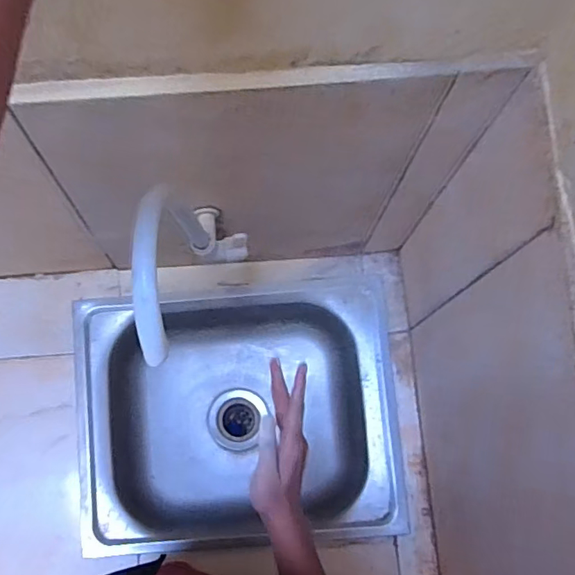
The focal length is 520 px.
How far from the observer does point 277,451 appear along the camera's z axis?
1.737ft

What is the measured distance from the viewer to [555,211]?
0.496 m

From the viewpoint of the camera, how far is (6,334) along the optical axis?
810 millimetres

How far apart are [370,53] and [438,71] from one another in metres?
0.064

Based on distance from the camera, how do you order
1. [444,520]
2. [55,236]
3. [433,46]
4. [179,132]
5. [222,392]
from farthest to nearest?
[222,392] → [55,236] → [444,520] → [179,132] → [433,46]

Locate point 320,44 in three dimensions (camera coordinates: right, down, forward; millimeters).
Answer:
(22, -195, 496)

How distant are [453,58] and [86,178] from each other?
16.39 inches

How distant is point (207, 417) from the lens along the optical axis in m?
0.908

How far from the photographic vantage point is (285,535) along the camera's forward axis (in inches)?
20.30

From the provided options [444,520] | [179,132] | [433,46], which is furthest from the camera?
[444,520]

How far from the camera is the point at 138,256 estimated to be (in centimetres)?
42.3

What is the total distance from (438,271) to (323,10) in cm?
39.3

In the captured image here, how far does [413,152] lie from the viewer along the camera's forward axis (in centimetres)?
63.6

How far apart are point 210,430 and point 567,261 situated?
633 mm

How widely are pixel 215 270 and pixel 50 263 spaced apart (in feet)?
0.887

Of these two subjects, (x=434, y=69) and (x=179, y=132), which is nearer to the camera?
(x=434, y=69)

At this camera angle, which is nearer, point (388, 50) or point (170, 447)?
point (388, 50)

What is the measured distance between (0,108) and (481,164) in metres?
0.508

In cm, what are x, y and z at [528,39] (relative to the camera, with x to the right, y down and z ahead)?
(19.4, -19.3, 50.5)

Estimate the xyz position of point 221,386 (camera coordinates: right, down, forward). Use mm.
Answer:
(-125, 190, 930)

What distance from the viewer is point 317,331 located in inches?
36.71

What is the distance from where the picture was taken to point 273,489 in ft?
1.709
